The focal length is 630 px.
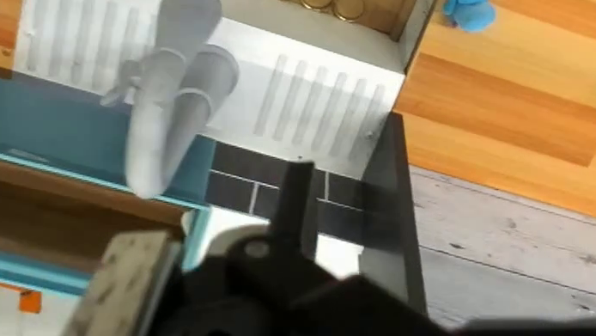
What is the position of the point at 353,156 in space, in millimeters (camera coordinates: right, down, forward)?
(55, -11, 617)

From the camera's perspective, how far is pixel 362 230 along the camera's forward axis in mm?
581

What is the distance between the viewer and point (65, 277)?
53.9 centimetres

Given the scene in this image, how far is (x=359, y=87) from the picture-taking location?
1.888 feet

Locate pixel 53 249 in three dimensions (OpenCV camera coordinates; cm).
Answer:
(-19.4, 6.4, 55.1)

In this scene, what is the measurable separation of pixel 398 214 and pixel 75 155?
0.244m

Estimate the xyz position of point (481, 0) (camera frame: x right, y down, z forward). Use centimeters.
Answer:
(15.5, -14.2, 51.2)

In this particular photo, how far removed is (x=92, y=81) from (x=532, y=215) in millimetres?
440

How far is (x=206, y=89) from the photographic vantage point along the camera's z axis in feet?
1.728

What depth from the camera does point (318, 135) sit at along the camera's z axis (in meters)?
0.608

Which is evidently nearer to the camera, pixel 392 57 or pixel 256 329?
pixel 256 329

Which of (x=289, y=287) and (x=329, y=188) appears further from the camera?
(x=329, y=188)

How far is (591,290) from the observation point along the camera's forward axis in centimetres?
54.4

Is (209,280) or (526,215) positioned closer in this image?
(209,280)

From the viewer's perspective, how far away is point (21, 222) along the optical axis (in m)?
0.561

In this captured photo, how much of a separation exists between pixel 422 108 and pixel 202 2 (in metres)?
0.253

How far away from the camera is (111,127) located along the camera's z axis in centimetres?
54.1

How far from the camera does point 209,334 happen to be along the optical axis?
0.349 feet

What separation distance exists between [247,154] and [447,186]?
19.6cm

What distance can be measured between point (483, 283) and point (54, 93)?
0.400 meters

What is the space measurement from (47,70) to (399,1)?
338mm
